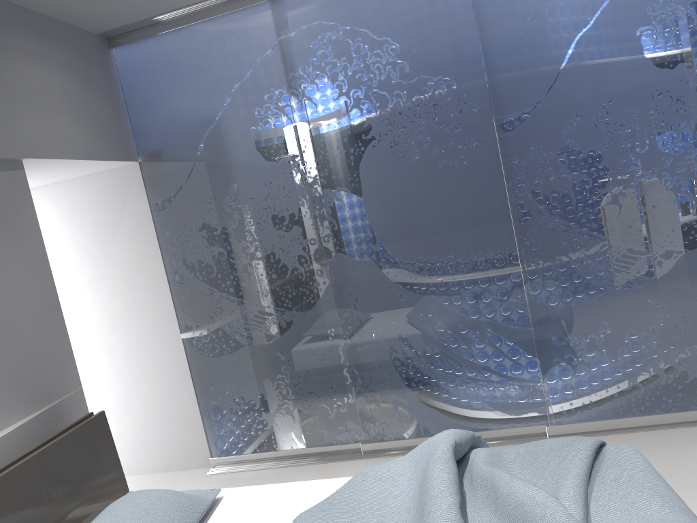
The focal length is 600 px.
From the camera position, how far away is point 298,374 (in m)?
3.65

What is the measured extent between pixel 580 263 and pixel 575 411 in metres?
0.81

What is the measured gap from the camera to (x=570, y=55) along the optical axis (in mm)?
3016

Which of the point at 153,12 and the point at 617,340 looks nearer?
the point at 617,340

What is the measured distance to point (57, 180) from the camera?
379 cm

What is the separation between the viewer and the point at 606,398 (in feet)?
10.6

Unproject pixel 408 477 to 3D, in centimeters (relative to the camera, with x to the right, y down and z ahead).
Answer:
(22, 80, 223)

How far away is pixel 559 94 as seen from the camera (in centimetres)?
305

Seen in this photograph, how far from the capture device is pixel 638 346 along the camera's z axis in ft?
10.3

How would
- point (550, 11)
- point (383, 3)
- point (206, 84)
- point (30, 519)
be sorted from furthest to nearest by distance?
point (206, 84), point (383, 3), point (550, 11), point (30, 519)

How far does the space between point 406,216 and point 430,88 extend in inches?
27.3

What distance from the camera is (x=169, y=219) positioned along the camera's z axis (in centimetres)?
369

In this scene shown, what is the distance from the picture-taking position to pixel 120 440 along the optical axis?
404cm

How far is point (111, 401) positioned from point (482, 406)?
2406 mm

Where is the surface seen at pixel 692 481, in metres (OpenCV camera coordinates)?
(1.50, 0.96, 2.64)

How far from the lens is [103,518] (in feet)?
7.06

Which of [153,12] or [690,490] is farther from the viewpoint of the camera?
[153,12]

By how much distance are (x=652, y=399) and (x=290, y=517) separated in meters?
2.06

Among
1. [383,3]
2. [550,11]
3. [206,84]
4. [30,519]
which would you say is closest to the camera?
[30,519]

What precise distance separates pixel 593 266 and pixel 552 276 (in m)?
0.21

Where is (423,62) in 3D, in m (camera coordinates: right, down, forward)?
(0.40, -1.06, 3.20)

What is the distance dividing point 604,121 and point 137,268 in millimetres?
2831
